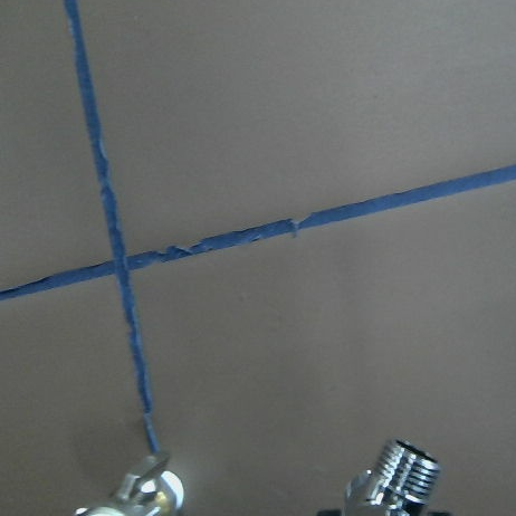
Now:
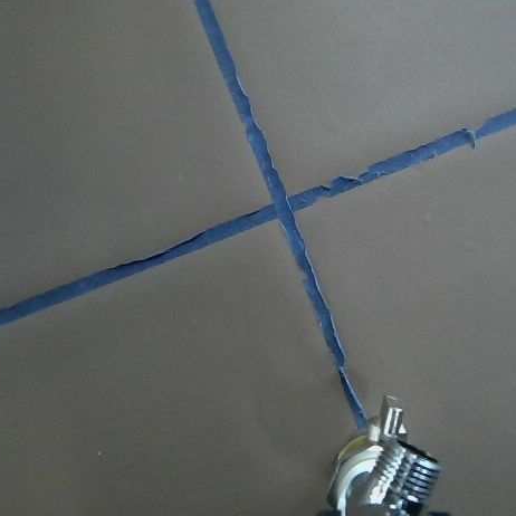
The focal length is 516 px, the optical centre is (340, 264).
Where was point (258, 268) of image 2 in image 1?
[91, 316]
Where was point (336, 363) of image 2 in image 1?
[143, 410]
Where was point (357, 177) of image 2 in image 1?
[189, 248]
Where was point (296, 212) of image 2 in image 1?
[131, 271]
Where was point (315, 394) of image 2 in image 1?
[121, 433]
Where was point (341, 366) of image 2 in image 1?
[146, 413]
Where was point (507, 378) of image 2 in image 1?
[284, 446]
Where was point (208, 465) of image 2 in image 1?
[25, 476]
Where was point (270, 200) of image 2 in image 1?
[111, 257]
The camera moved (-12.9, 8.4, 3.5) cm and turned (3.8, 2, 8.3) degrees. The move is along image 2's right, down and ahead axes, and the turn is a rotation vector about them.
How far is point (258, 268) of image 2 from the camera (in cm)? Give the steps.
Match in image 1: (91, 316)
Lens distortion: small
Corrected for the turn = (91, 316) rotated by (-3.8, -2, -8.3) degrees = (78, 390)
Shift in x = 78 − 258 = -180 px
Pixels from centre = 78 − 340 = -262 px
Depth = (focal length × move right − pixels from centre × move ahead) ÷ shift = (516 × (-12.9) − (-262) × 3.5) ÷ (-180) = (-6656.4 − (-917)) ÷ (-180) = -5739.4 ÷ (-180) = 31.9 cm
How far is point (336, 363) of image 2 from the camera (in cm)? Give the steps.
Match in image 1: (143, 410)
Lens distortion: small
Corrected for the turn = (143, 410) rotated by (-3.8, -2, -8.3) degrees = (144, 479)
Shift in x = 144 − 336 = -192 px
Pixels from centre = 144 − 340 = -196 px
Depth = (focal length × move right − pixels from centre × move ahead) ÷ shift = (516 × (-12.9) − (-196) × 3.5) ÷ (-192) = (-6656.4 − (-686)) ÷ (-192) = -5970.4 ÷ (-192) = 31.1 cm
